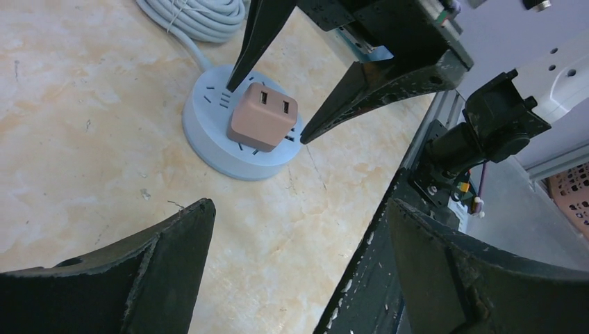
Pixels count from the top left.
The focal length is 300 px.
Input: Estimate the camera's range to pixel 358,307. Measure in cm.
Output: 26.8 cm
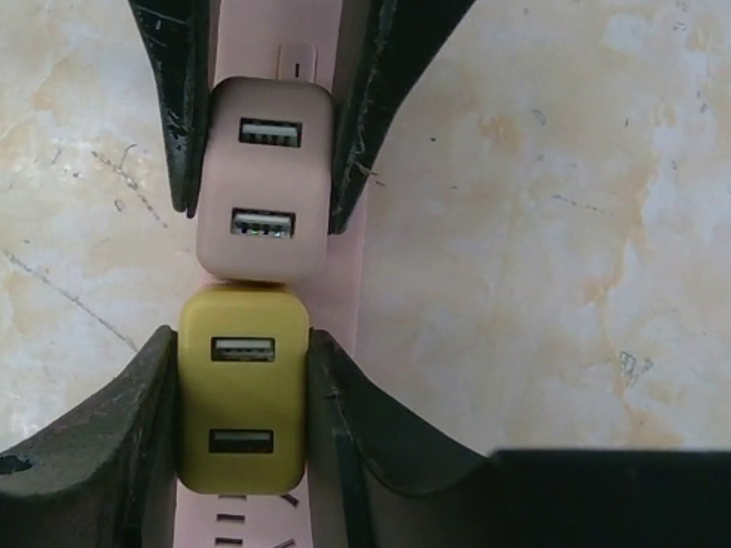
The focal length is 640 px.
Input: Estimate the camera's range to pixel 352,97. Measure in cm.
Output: 11.3 cm
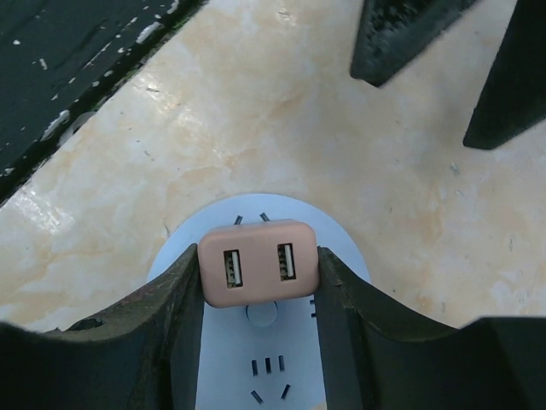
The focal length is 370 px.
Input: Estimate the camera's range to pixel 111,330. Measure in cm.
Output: 7.0 cm
